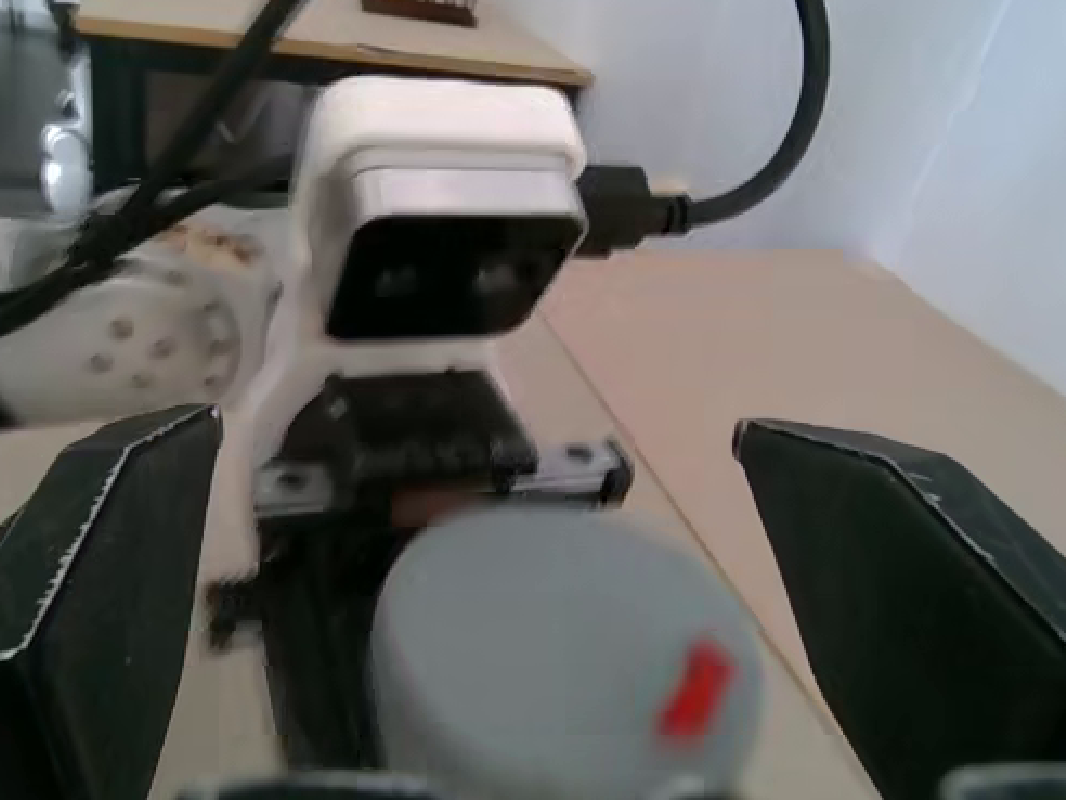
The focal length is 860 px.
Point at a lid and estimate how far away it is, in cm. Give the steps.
Location: (570, 668)
Edges: (378, 598), (756, 730)
Apparent size = sqrt((756 - 378)**2 + (730 - 598)**2) = 400 px
Physical size ~ 4.8 cm
Depth = focal length * physical size / apparent size = 860 * 4.8 / 400 = 10.3 cm
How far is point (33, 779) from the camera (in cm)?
6.1
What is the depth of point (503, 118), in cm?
14.2
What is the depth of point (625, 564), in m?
0.117
